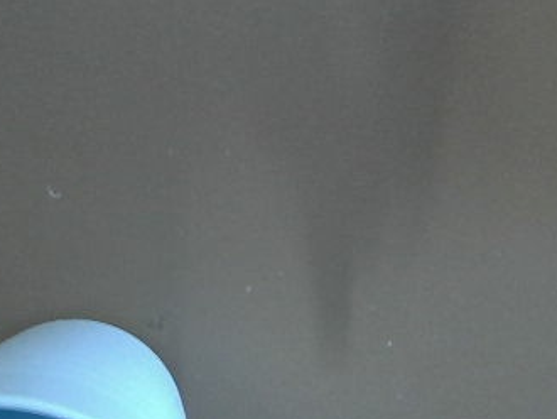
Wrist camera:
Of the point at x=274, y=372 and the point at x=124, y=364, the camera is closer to the point at x=124, y=364.
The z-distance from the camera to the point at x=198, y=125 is 20.3 centimetres.
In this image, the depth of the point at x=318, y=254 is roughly 21.0 centimetres.
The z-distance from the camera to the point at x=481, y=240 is 21.3 centimetres.
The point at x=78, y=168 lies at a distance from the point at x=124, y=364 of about 5.4 centimetres.
